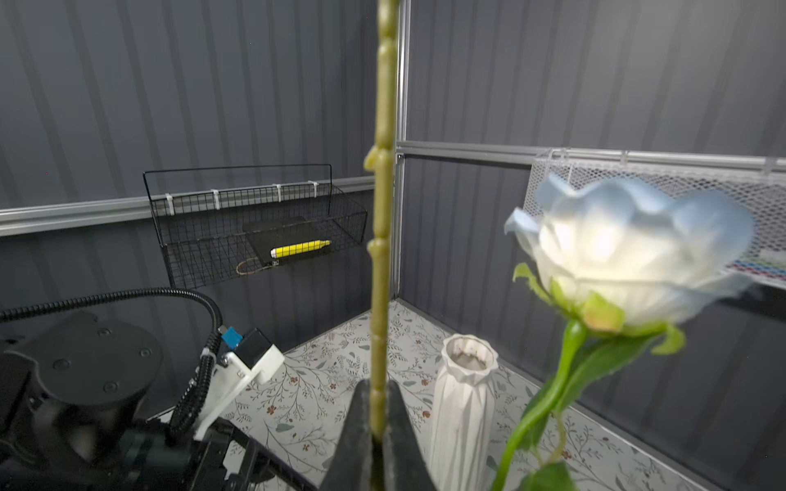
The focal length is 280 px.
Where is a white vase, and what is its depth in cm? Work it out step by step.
Pixel: (462, 415)
Edges: (432, 409), (492, 418)
Span in pixels = √((492 - 432)² + (418 - 409)²) = 61 px
Physical span ≈ 7.5 cm
Depth = focal length · physical span / span in pixels = 280 · 7.5 / 61 = 34.4 cm
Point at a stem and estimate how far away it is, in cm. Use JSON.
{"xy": [569, 348], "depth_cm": 11.1}
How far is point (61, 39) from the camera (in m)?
0.383
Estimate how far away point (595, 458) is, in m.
0.468
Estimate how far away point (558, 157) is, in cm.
51.0
